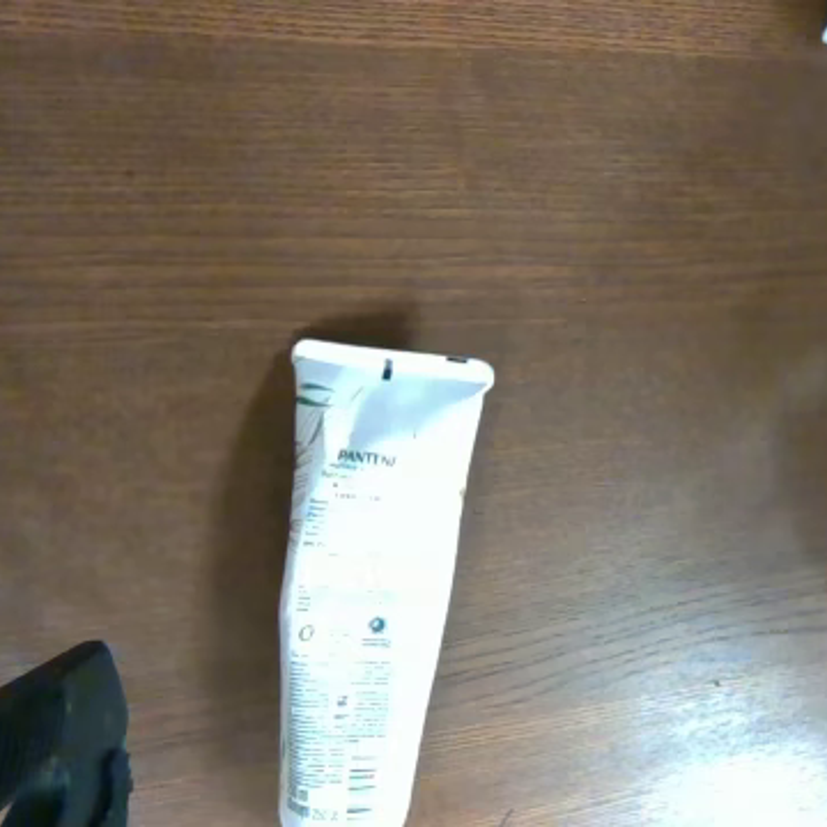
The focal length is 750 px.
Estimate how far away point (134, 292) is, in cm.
26.6
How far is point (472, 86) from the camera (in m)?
0.283
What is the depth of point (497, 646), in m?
0.327
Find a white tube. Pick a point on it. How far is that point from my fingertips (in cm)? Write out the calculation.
Where the fingertips would meet: pixel (487, 679), depth ≈ 9.5 cm
White tube: pixel (389, 403), depth ≈ 26.8 cm
Ahead = object depth - fingertip depth = 26.8 - 9.5 = 17.3 cm
Right of the fingertips ≈ -3.7 cm
Down from the fingertips ≈ -3.8 cm
Total distance = √(ahead² + right² + down²) = √(17.3² + (-3.7)² + (-3.8)²) = 18.1 cm
